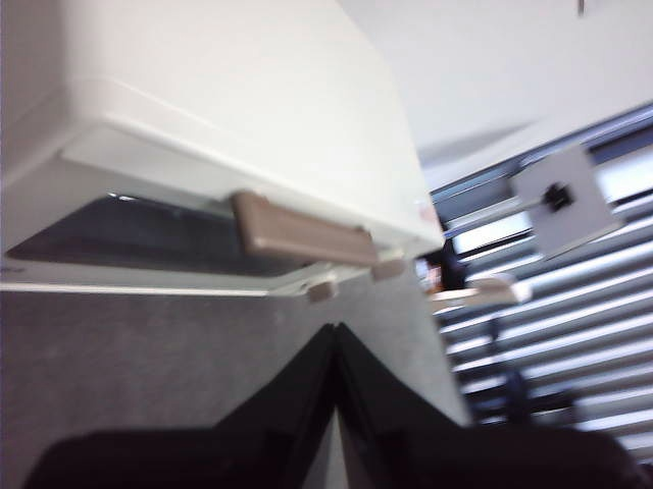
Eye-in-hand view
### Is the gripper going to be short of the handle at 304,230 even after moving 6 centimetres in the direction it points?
yes

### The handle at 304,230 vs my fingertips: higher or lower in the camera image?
higher

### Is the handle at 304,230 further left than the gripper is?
yes

